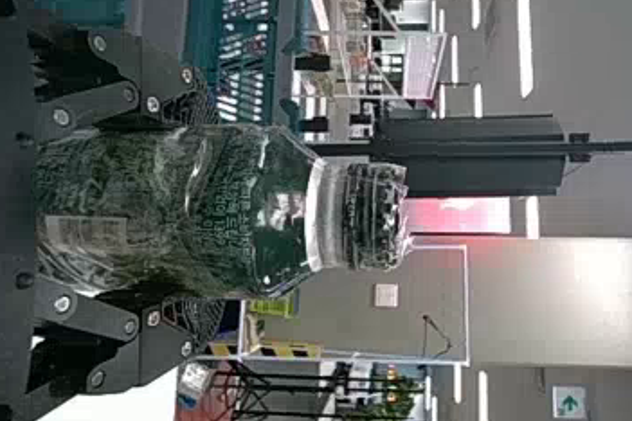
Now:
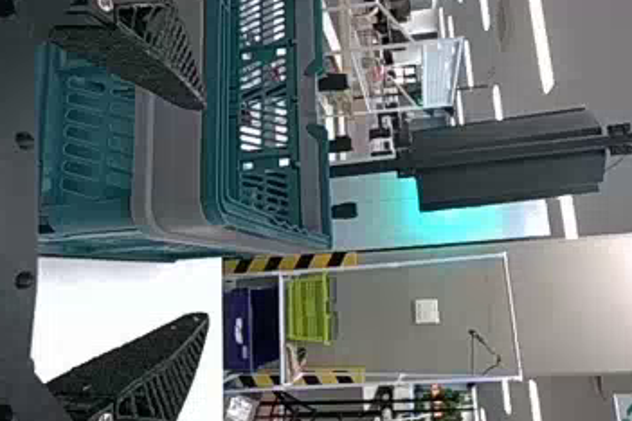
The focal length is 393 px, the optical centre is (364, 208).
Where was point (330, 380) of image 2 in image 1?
[286, 353]
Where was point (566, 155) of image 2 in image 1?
[530, 157]
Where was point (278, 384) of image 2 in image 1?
[234, 353]
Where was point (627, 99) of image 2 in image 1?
[596, 112]
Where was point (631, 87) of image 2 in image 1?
[601, 100]
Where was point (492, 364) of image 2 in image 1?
[443, 349]
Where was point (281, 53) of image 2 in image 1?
[263, 28]
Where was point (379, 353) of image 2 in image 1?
[336, 332]
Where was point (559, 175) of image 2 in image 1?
[521, 176]
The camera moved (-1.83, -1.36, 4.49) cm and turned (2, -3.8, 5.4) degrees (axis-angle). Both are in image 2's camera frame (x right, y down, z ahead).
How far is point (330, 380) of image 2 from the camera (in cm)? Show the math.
In image 1: (286, 353)
Lens distortion: small
With the camera's turn undone = (286, 353) rotated by (-2, 3.8, -5.4) degrees = (326, 373)
Shift in y = 373 - 380 = -7 px, too small to triangulate
Depth ≈ 193.2 cm
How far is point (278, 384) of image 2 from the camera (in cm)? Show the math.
In image 1: (234, 353)
Lens distortion: small
With the camera's turn undone = (234, 353) rotated by (-2, 3.8, -5.4) degrees = (275, 376)
Shift in y = 376 - 384 = -8 px, too small to triangulate
Depth ≈ 190.5 cm
